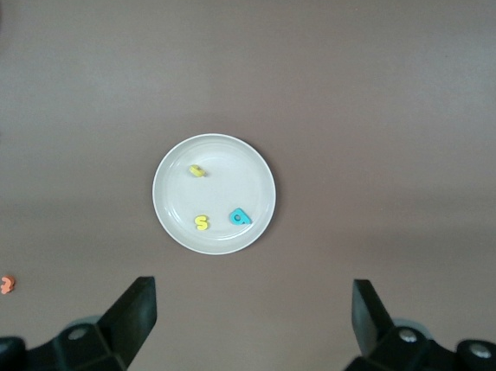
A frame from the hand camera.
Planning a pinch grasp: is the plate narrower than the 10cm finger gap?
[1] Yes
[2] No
2
